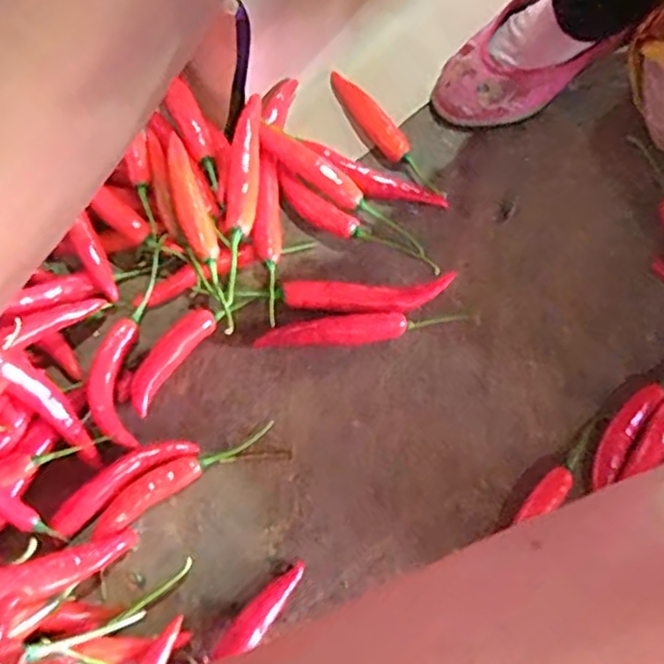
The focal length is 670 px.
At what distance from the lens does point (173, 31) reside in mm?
265

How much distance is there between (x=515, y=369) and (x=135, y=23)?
0.372 metres

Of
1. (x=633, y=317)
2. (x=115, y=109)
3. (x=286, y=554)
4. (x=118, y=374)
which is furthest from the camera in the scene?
(x=633, y=317)

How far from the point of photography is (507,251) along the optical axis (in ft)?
1.868

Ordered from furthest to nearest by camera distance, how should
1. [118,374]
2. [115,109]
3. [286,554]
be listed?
[118,374] > [286,554] > [115,109]

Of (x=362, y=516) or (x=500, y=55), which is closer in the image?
(x=362, y=516)

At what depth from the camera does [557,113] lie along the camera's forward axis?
620mm

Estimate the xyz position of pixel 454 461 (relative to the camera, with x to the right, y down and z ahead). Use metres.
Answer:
(0.089, 0.094, 0.485)

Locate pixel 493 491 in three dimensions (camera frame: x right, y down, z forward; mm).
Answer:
(114, 113, 472)

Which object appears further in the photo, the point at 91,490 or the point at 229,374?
the point at 229,374

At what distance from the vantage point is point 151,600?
0.427 metres

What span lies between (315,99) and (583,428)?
37.8 cm

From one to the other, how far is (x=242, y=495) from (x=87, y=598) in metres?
0.120

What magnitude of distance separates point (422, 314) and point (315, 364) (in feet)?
0.299

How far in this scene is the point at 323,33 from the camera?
63.0 centimetres

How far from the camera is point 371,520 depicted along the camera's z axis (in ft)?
1.519

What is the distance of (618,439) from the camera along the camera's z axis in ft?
1.563

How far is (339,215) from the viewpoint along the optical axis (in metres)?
0.543

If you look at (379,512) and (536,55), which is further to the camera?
(536,55)

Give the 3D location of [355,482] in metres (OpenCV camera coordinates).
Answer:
(0.017, 0.106, 0.474)

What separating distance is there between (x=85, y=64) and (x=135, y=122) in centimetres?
3.1

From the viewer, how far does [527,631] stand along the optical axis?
195mm

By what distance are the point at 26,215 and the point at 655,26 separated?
0.511 meters
